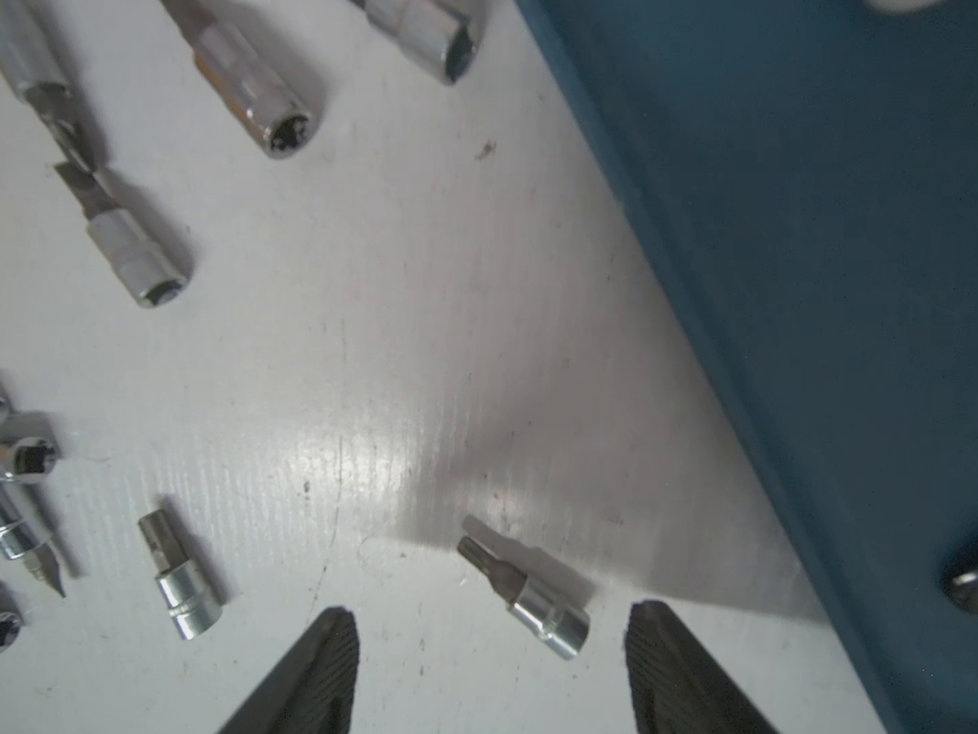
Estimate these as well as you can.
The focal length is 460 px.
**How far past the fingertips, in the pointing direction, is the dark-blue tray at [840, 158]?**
21 millimeters

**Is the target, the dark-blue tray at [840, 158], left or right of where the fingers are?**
right

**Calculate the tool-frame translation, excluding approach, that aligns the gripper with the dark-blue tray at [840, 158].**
61 millimeters right / 81 millimeters up

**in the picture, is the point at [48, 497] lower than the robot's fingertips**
no

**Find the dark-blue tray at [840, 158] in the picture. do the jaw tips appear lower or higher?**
lower

